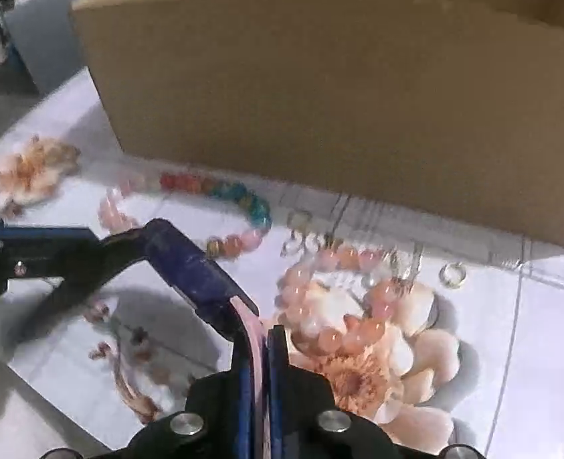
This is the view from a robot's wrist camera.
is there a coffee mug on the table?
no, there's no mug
How far back from the lens is pixel (x=350, y=386)? A rough figure will do.
Looks like 16 cm.
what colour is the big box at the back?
the big box is brown.
i need the depth for the spot near (x=194, y=276)
A rough figure will do.
Somewhere near 14 cm.
Estimate depth: pixel (x=51, y=238). A rough figure will do.
The camera is 16 cm from pixel (x=51, y=238).
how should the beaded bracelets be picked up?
gently, without tugging on the string
Figure out the depth difference between pixel (x=362, y=276) and the closer pixel (x=108, y=383)
A rough figure will do.
3 cm farther.
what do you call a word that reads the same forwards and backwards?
it's called a palindrome.
